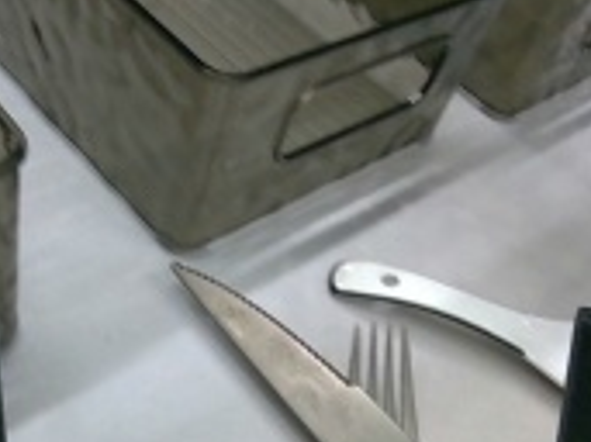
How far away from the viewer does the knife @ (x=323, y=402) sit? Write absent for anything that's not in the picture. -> 22.7 cm
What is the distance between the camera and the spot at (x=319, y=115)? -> 32.9 cm
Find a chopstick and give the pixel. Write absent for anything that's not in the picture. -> absent
